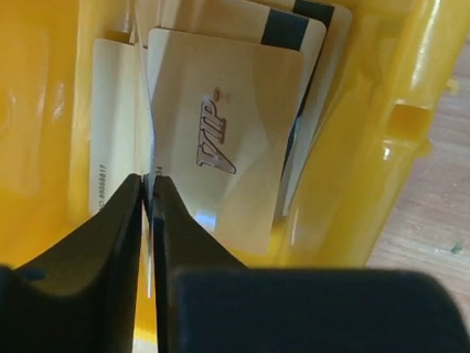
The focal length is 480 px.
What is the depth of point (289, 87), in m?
0.164
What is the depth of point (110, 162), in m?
0.198
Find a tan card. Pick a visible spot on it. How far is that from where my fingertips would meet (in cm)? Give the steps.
Where the fingertips would meet: at (149, 188), depth ≈ 14.9 cm
Tan card: at (223, 83), depth ≈ 16.9 cm
Ahead = object depth − fingertip depth = 16.9 − 14.9 = 2.0 cm
Right of the fingertips ≈ 2.5 cm
Down from the fingertips ≈ -3.5 cm
Straight-line distance = √(ahead² + right² + down²) = √(2.0² + 2.5² + (-3.5)²) = 4.7 cm
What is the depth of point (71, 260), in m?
0.081
